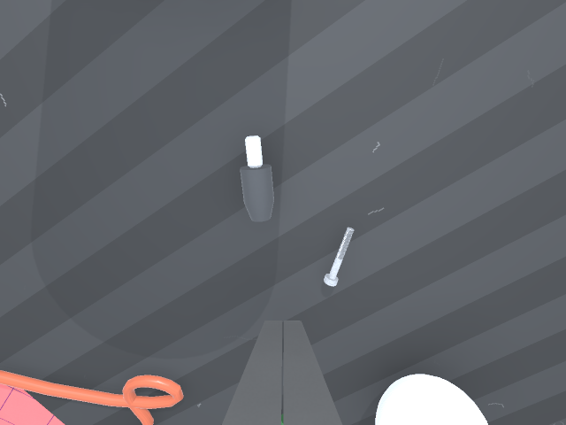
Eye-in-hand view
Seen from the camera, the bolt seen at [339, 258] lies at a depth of 0.13 metres.
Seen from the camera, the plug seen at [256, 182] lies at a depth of 0.11 metres.
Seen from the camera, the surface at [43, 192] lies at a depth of 0.12 metres.
